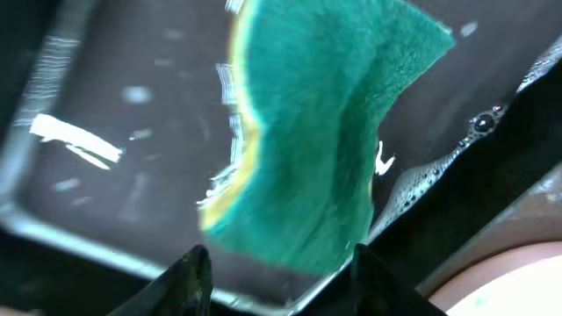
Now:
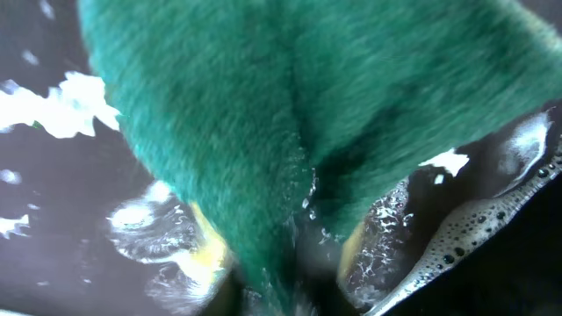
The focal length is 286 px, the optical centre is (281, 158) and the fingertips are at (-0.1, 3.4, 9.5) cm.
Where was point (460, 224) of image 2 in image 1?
[411, 181]
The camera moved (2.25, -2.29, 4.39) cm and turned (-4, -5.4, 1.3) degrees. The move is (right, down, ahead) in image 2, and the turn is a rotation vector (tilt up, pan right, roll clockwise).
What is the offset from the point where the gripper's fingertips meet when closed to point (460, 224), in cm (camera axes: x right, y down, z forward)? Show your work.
In image 1: (411, 181)
Lens distortion: small
Without the rotation = (411, 181) rotated by (4, 5.4, -1.3) degrees = (445, 158)
Disparity in y = 158 - 224 = -66 px
Pixels from centre = 158 - 158 = 0 px
Depth = (focal length * move down - pixels from centre * move ahead) / disparity = (286 * (-2.29) - 0 * 4.39) / (-66) = (-654.94 - 0) / (-66) = -654.94 / (-66) = 9.9 cm
Right of the camera = (x - centre x) * depth / focal length = (460 - 281) * 9.9 / 286 = 6.2 cm
Down from the camera = (y - centre y) * depth / focal length = (224 - 158) * 9.9 / 286 = 2.3 cm
From the fingertips = (right, down, depth) - fingertips = (6.2, 2.3, 9.9) - (-0.1, 3.4, 9.5) = (6.3, -1.1, 0.4) cm
Would the fingertips close on that exact spot? no
